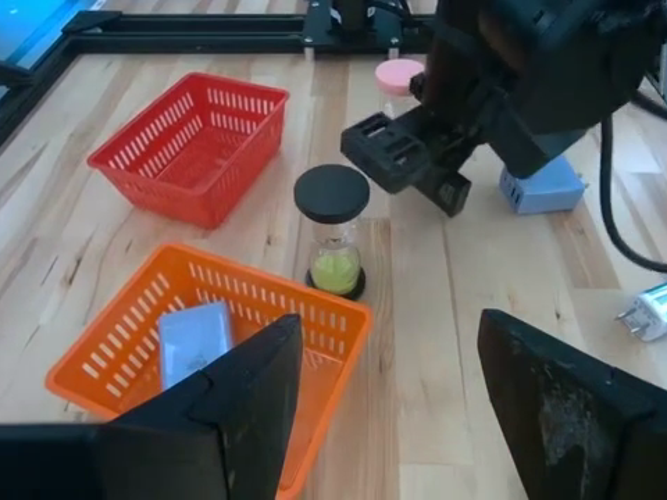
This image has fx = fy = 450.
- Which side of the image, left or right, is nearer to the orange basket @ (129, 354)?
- Left
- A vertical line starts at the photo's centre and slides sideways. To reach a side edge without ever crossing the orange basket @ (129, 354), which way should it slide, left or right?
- Right
